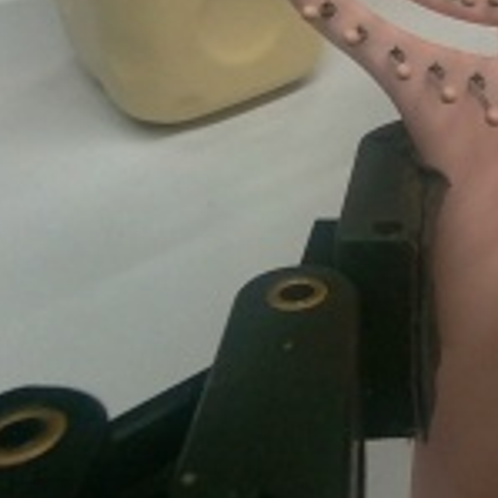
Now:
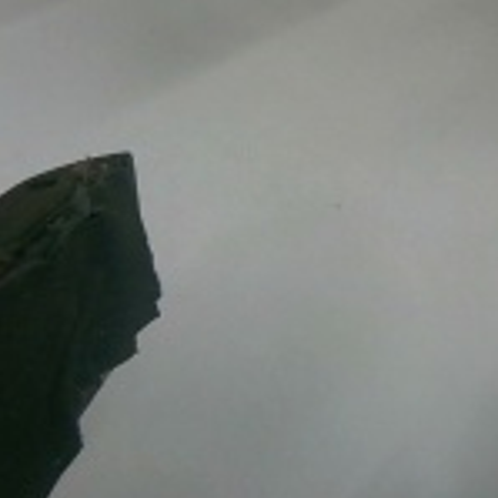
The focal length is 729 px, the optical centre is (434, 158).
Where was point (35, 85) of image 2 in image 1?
[168, 335]
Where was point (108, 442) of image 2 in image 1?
out of view
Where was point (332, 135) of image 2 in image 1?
hidden
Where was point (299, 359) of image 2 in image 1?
out of view
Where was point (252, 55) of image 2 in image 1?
hidden
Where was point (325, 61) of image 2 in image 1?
hidden
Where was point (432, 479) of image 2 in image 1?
out of view
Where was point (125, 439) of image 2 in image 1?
out of view
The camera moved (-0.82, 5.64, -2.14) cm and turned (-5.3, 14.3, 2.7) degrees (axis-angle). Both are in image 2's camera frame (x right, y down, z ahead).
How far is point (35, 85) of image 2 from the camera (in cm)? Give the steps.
Same point in image 1: (168, 335)
Lens distortion: small
With the camera's turn undone = (168, 335) rotated by (5.3, -14.3, -2.7) degrees = (-47, 302)
Disparity in y = 302 - 85 = 217 px
Pixels from centre = 302 - 158 = 144 px
Depth = (focal length · move down - pixels from centre · move ahead) / disparity = (729 · 5.64 - 144 · (-2.14)) / 217 = (4111.56 - (-308.16)) / 217 = 4419.72 / 217 = 20.4 cm
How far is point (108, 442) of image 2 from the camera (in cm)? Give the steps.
Same point in image 1: out of view, so can't triangulate
Depth ≈ 14.2 cm
